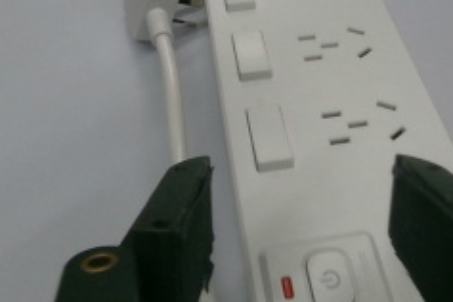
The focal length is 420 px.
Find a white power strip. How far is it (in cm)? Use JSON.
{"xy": [327, 104], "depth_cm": 16.9}
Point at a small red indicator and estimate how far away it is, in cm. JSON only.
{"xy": [283, 280], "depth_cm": 13.1}
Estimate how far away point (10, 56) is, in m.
0.217
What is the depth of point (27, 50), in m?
0.219
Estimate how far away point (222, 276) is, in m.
0.158
